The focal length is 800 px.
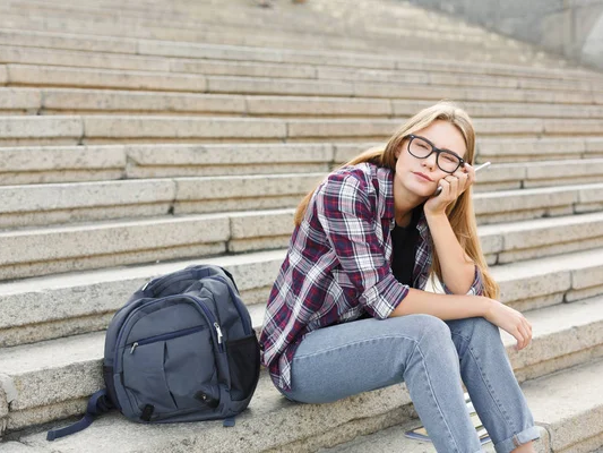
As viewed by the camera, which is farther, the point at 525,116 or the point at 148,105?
the point at 525,116

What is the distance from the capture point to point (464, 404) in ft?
7.04

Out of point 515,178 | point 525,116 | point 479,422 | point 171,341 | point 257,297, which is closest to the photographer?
point 171,341

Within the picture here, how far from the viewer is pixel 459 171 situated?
242 cm

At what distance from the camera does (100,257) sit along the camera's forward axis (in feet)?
10.6

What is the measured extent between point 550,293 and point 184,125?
6.89 feet

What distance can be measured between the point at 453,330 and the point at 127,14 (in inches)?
208

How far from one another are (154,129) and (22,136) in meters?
0.71

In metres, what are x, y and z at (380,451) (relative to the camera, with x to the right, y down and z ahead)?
(0.26, 0.74, 2.66)

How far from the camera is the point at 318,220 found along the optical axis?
2.40 meters

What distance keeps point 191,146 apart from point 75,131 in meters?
0.59

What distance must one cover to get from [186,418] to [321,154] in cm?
257

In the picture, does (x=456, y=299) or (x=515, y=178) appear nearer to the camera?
(x=456, y=299)

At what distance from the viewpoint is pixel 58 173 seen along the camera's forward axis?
3.67 meters

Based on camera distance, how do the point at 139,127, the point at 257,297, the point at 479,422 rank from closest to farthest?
the point at 479,422 → the point at 257,297 → the point at 139,127

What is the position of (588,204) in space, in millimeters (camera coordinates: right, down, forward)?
(1851, -142, 5198)

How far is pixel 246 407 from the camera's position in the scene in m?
2.45

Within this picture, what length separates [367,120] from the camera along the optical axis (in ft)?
17.6

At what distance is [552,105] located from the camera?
6.92 m

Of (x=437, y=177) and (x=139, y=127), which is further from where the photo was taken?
(x=139, y=127)

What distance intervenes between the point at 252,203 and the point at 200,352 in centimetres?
181

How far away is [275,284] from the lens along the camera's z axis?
8.35ft

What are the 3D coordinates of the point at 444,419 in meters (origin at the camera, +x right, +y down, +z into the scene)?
(0.38, 0.52, 2.15)
